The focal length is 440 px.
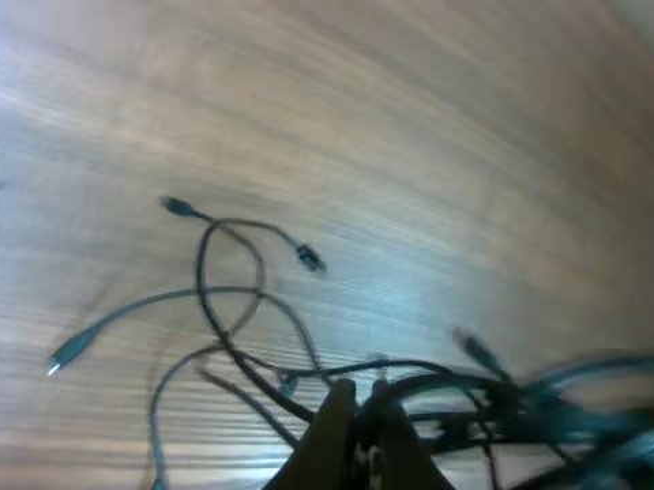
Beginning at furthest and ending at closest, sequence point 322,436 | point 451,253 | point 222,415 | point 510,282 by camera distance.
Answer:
point 510,282
point 451,253
point 222,415
point 322,436

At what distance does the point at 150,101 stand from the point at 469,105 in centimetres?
31.6

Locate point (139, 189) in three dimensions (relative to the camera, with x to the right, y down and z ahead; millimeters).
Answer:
(-138, -41, 340)

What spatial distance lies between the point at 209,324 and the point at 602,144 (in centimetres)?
56.4

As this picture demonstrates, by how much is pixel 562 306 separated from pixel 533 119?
0.26 metres

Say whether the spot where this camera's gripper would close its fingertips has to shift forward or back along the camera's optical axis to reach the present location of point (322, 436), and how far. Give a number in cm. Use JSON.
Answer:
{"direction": "back", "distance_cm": 2.7}

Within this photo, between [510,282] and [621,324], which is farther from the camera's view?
[621,324]

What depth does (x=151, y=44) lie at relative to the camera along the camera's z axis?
0.33 metres

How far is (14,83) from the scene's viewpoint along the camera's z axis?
301 mm

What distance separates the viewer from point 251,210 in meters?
0.38

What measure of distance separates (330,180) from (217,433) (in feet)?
0.80

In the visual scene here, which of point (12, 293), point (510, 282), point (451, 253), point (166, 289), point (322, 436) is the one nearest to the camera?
point (322, 436)

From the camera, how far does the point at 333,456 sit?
62mm

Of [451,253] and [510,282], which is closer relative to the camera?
[451,253]

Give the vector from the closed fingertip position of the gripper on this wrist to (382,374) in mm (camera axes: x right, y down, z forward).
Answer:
(51, 104, 369)

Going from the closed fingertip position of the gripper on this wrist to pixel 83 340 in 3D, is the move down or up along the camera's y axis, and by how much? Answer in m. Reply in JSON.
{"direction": "down", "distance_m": 0.036}

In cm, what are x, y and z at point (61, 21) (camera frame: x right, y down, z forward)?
(-17.4, -14.8, 30.7)

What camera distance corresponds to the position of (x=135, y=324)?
35.1cm

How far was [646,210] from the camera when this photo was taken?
0.65m

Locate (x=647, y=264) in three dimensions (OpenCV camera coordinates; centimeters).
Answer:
(52.7, 3.2, 67.7)

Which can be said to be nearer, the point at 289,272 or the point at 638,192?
the point at 289,272

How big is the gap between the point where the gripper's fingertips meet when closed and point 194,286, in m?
0.29

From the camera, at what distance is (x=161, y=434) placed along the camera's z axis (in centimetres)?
37.2

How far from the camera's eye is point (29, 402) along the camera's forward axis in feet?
1.07

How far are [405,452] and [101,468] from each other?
14.77 inches

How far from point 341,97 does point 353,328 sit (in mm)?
221

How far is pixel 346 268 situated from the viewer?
427 mm
